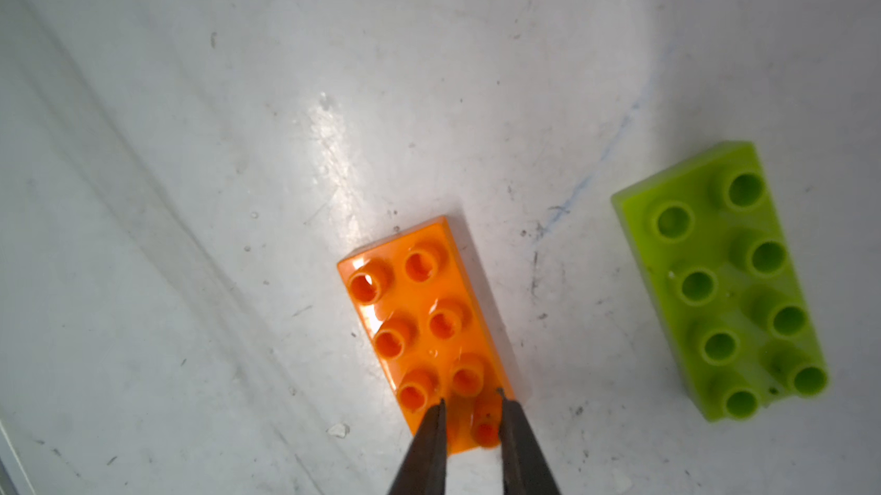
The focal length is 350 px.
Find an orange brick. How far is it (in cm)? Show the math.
Pixel: (405, 280)
Endpoints: (389, 238), (476, 447)
Apparent span = √((476 − 389)² + (447 − 238)²) = 226 px
Physical span ≈ 6.1 cm
Depth = focal length × physical span / apparent span = 350 × 6.1 / 226 = 9.4 cm
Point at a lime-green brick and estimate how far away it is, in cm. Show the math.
Pixel: (699, 216)
Endpoints: (679, 164), (773, 401)
Apparent span = √((773 − 679)² + (401 − 164)²) = 255 px
Physical span ≈ 6.3 cm
Depth = focal length × physical span / apparent span = 350 × 6.3 / 255 = 8.6 cm
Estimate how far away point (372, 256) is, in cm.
9.4
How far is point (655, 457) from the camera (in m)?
0.109
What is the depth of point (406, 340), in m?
0.094
